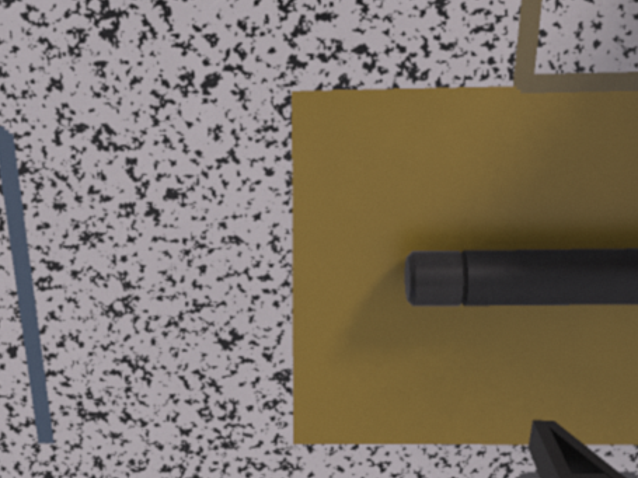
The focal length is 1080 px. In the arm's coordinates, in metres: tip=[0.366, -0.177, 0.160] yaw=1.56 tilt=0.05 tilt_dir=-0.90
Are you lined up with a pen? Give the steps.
Pen: pixel (598, 276)
Spot straight below the gripper: (236, 157)
Offset right in the image ≈ 0.068 m
Offset up in the image ≈ -0.018 m
Image right, in the arm's axes = (cos(yaw), sin(yaw)) = (cos(1.56), sin(1.56)) = (0.011, 1.000)
Image up, in the arm's axes = (-sin(yaw), cos(yaw)) = (-1.000, 0.011)
Move = offset right * image right + offset up * image up = 0.068 * (0.011, 1.000) + (-0.018) * (-1.000, 0.011) = (0.019, 0.068) m
Target = tip + move = (0.366, -0.177) + (0.019, 0.068) = (0.385, -0.109) m
Distance to move = sqrt(0.019^2 + 0.068^2) = 0.071 m
Lined up (within 0.02 m)? 0.071 >= 0.02, so no
